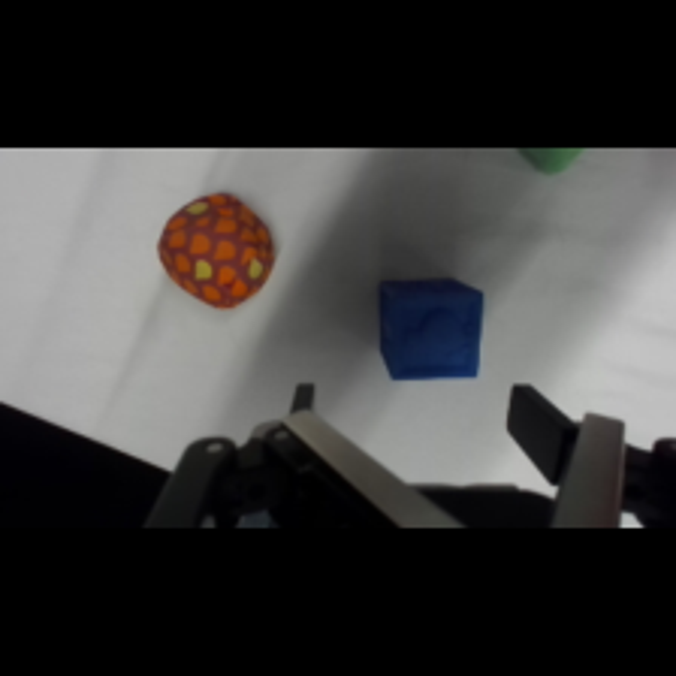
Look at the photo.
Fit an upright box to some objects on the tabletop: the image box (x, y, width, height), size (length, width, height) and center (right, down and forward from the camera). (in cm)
1. orange patterned ball: [157, 193, 118, 115], [6.0, 5.9, 5.5], [-7.1, -5.5, 23.1] cm
2. blue cube block: [380, 281, 103, 99], [5.9, 5.8, 5.3], [5.9, -1.0, 25.1] cm

